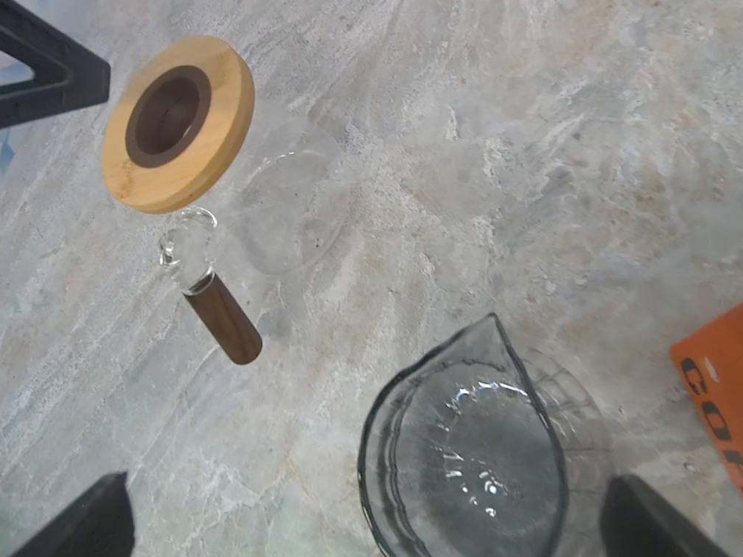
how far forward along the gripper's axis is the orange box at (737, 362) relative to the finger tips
0.068 m

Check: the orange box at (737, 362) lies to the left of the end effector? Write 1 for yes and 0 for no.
0

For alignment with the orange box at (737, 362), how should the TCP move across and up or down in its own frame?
right by 0.129 m, down by 0.030 m

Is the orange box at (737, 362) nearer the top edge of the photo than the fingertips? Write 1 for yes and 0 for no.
1

